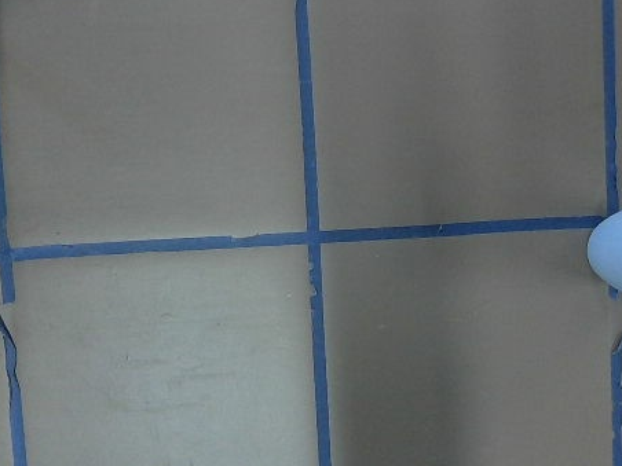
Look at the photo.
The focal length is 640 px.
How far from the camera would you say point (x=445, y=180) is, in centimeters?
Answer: Its depth is about 50.5 cm.
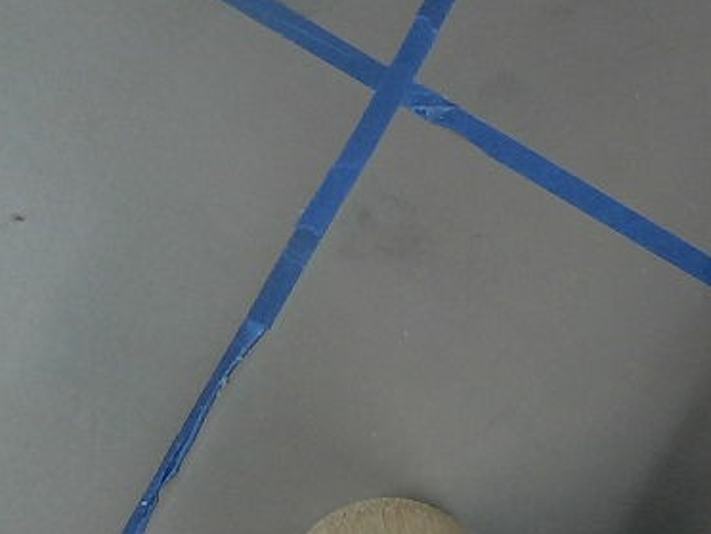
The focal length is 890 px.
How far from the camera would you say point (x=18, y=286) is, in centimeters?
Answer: Its depth is about 32.6 cm.
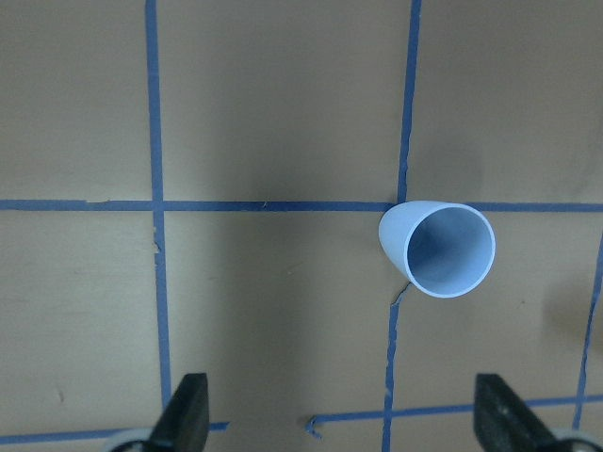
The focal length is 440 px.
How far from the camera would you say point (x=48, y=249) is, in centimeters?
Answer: Its depth is about 40.8 cm.
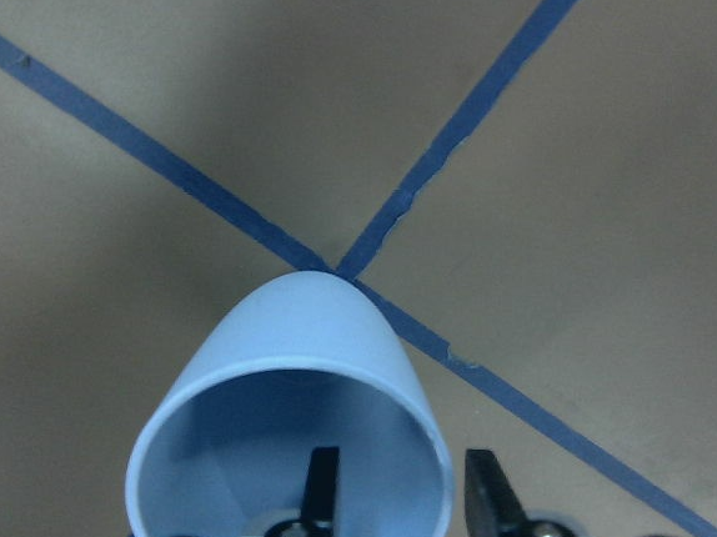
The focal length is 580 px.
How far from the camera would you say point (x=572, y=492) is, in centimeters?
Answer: Its depth is about 26.6 cm.
